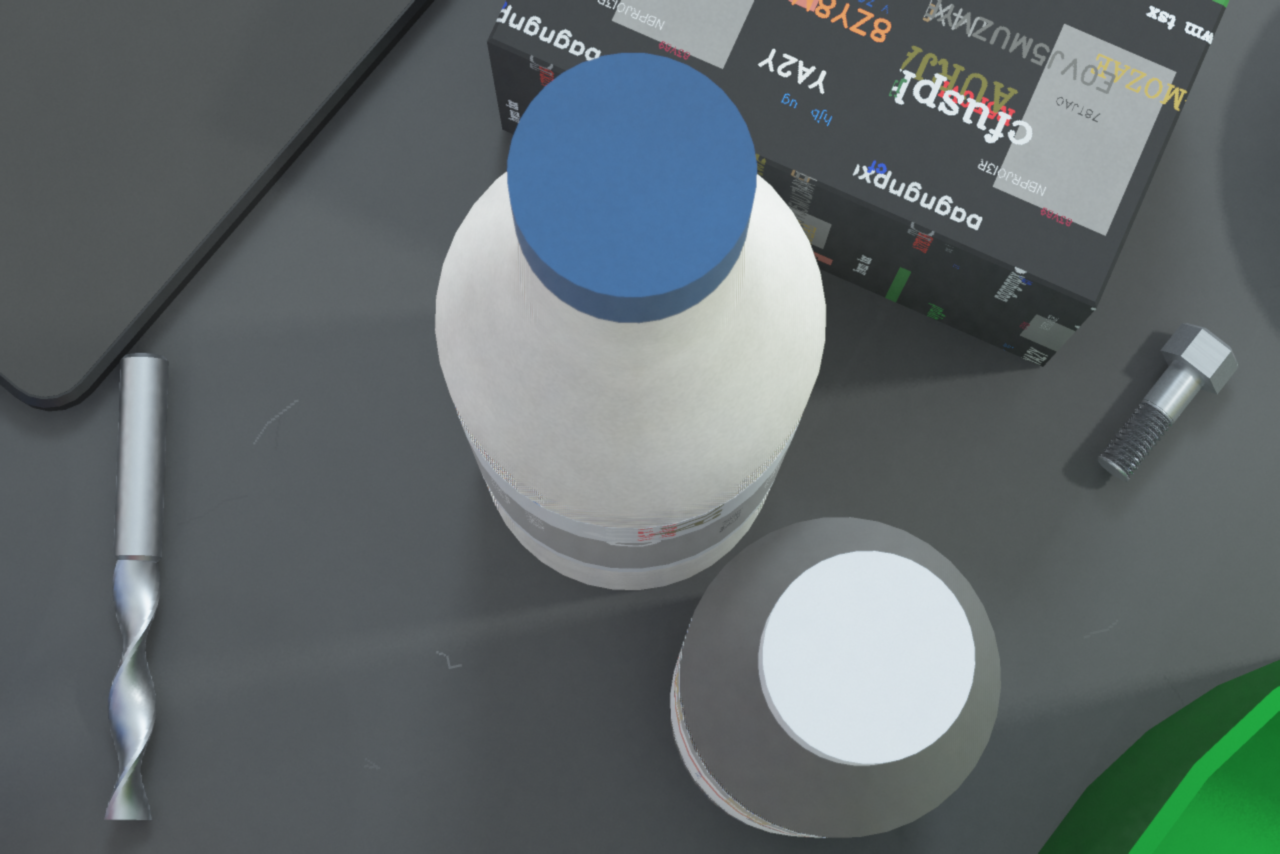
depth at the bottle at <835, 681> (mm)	384
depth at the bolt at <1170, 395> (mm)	546
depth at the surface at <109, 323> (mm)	549
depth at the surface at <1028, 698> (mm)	547
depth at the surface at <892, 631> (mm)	385
